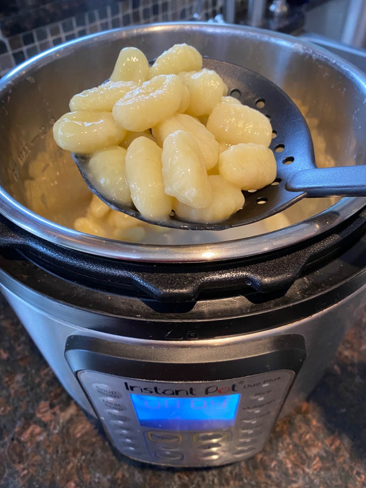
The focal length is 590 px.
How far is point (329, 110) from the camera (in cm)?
43.1
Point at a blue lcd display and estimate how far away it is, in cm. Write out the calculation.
Location: (185, 411)
Edge pixels: (134, 410), (236, 411)
Size in the image = √((236 - 134)² + (411 - 410)²) = 102 px
True size ≈ 6.0 cm
Depth = focal length · true size / size in the image = 590 · 6.0 / 102 = 34.7 cm
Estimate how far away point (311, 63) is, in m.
0.430
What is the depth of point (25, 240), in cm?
30.5
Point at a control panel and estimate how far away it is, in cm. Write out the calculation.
Location: (187, 416)
Edge pixels: (98, 415), (277, 416)
Size in the image = √((277 - 98)² + (416 - 415)²) = 179 px
True size ≈ 10.8 cm
Depth = focal length · true size / size in the image = 590 · 10.8 / 179 = 35.6 cm
